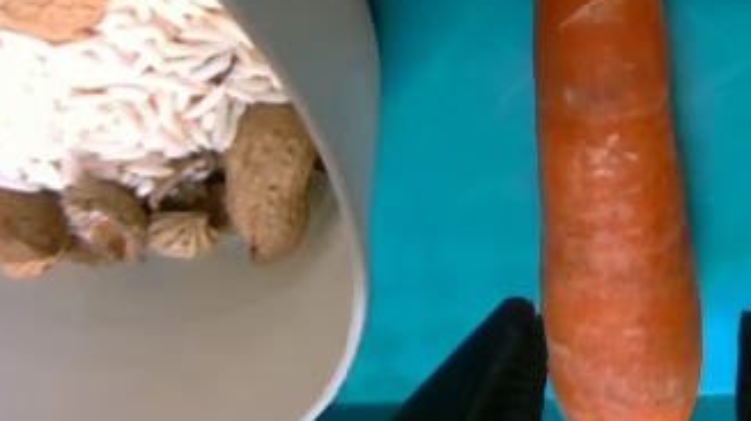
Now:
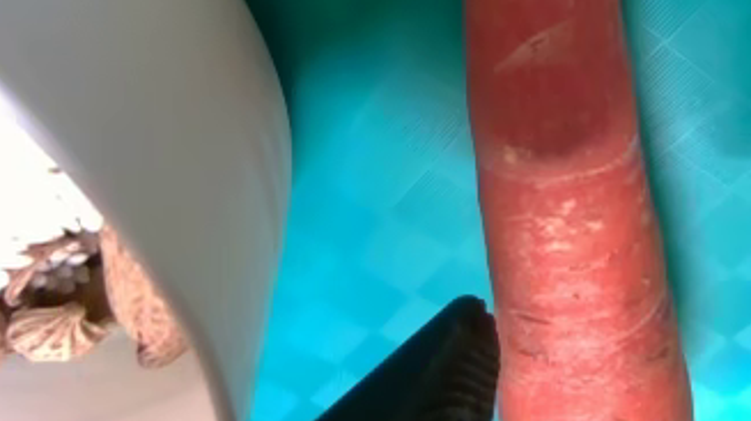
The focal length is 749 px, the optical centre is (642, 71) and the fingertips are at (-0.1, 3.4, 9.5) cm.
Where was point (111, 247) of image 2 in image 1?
[236, 162]
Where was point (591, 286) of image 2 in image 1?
[627, 207]
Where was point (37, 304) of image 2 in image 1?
[172, 209]
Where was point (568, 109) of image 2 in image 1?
[617, 60]
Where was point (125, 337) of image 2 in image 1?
[240, 239]
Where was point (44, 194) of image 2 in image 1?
[186, 118]
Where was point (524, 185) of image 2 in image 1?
[578, 120]
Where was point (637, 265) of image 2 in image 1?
[664, 194]
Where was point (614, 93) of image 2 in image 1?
[653, 49]
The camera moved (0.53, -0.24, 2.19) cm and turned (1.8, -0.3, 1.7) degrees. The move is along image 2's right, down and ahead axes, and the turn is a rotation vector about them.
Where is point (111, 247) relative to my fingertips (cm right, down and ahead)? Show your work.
In image 1: (236, 162)
Lens distortion: small
Corrected for the turn = (236, 162) rotated by (-1.8, 0.3, -1.7) degrees = (242, 198)
Shift in x = 242 - 111 = 131 px
Pixels from centre = 242 - 642 = -400 px
Depth = (focal length * move right - pixels from centre * move ahead) / shift = (749 * 0.53 - (-400) * 2.19) / 131 = (396.97 - (-876)) / 131 = 1272.97 / 131 = 9.7 cm
Right of the camera = (x - centre x) * depth / focal length = (111 - 642) * 9.7 / 749 = -6.9 cm
Down from the camera = (y - centre y) * depth / focal length = (247 - 71) * 9.7 / 749 = 2.3 cm
Offset = (right, down, depth) - fingertips = (-6.9, 2.3, 9.7) - (-0.1, 3.4, 9.5) = (-6.8, -1.1, 0.2) cm
Between the fingers? no
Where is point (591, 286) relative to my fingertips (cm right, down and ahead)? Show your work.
In image 1: (627, 207)
Lens distortion: small
Corrected for the turn = (627, 207) rotated by (-1.8, 0.3, -1.7) degrees = (635, 232)
Shift in y = 232 - 286 = -54 px
Pixels from centre = 232 - 71 = 161 px
Depth = (focal length * move down - pixels from centre * move ahead) / shift = (749 * (-0.24) - 161 * 2.19) / (-54) = (-179.76 - 352.59) / (-54) = -532.35 / (-54) = 9.9 cm
Right of the camera = (x - centre x) * depth / focal length = (591 - 642) * 9.9 / 749 = -0.7 cm
Down from the camera = (y - centre y) * depth / focal length = (286 - 71) * 9.9 / 749 = 2.8 cm
Offset = (right, down, depth) - fingertips = (-0.7, 2.8, 9.9) - (-0.1, 3.4, 9.5) = (-0.6, -0.6, 0.4) cm
Between the fingers? maybe
